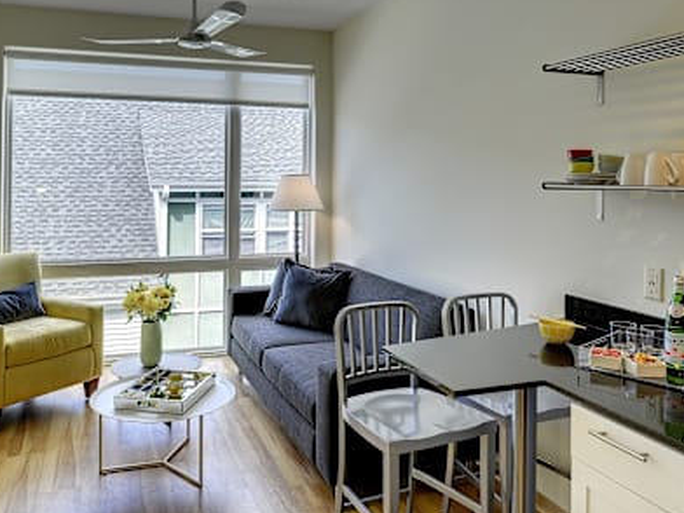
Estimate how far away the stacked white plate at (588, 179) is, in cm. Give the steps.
Edge pixels: (565, 178), (616, 178)
Actual span ~ 18.1 cm
Apparent span = 616 - 565 = 51 px
Focal length ~ 630 px
Depth = focal length * actual span / apparent span = 630 * 18.1 / 51 = 223.6 cm
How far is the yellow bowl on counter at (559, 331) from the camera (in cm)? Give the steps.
Edge pixels: (537, 321), (580, 326)
Actual span ~ 15.1 cm
Apparent span = sqrt((580 - 537)**2 + (326 - 321)**2) = 43 px
Depth = focal length * actual span / apparent span = 630 * 15.1 / 43 = 221.2 cm
